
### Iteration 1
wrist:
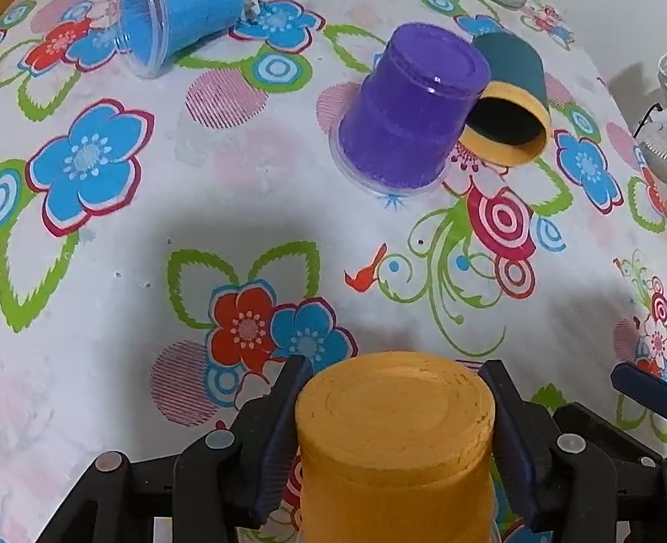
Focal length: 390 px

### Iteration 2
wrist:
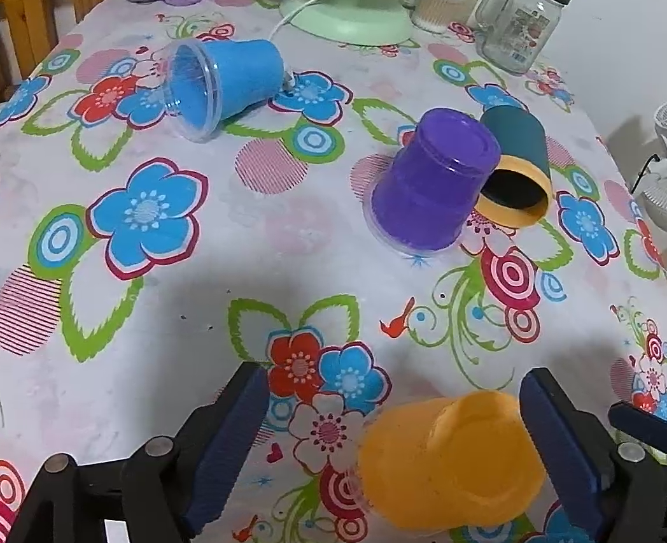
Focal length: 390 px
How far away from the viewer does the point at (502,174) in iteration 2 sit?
approx. 12 inches

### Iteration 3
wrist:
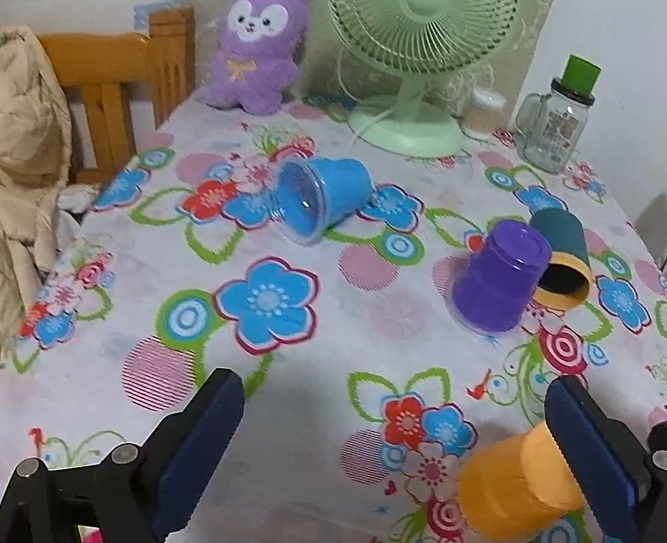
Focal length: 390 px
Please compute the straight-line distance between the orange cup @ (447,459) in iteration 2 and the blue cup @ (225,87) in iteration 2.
approx. 10 inches
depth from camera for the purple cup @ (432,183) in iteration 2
approx. 8 inches
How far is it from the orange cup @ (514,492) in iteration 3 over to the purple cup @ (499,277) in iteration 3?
approx. 6 inches
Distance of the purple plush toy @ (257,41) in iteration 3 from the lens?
approx. 18 inches
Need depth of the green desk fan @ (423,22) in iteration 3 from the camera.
approx. 13 inches
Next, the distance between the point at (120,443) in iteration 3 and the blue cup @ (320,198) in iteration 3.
approx. 10 inches
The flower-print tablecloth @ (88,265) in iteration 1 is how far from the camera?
approx. 7 inches
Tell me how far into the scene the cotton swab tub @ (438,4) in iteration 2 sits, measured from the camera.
approx. 17 inches
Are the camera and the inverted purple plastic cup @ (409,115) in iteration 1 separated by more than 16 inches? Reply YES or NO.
NO
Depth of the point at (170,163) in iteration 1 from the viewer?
approx. 8 inches
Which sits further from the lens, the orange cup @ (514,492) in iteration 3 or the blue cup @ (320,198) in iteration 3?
the blue cup
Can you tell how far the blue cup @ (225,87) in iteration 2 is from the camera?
approx. 9 inches
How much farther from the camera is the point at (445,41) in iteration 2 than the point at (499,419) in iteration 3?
8 inches
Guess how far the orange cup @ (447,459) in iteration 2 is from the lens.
approx. 5 inches
